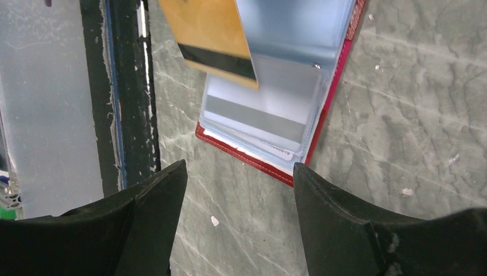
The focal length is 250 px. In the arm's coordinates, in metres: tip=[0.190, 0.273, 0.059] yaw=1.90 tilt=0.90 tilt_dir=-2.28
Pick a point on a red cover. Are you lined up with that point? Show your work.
Red cover: pixel (256, 163)
Going straight down, the gripper lands at: (267, 157)
Gap right in the picture ≈ -0.012 m
Gap up in the picture ≈ -0.007 m
Picture right, in the arm's axes = (cos(yaw), sin(yaw)) = (cos(1.90), sin(1.90)) = (-0.323, 0.946)
Picture up, in the arm's axes = (-sin(yaw), cos(yaw)) = (-0.946, -0.323)
Move = gap right * picture right + gap up * picture up = -0.012 * (-0.323, 0.946) + (-0.007) * (-0.946, -0.323) = (0.010, -0.009) m
Goal = tip + move = (0.190, 0.273) + (0.010, -0.009) = (0.200, 0.264) m
Length of the move = sqrt(0.010^2 + (-0.009)^2) = 0.013 m
Lined up (within 0.02 m)? 0.013 < 0.02, so yes
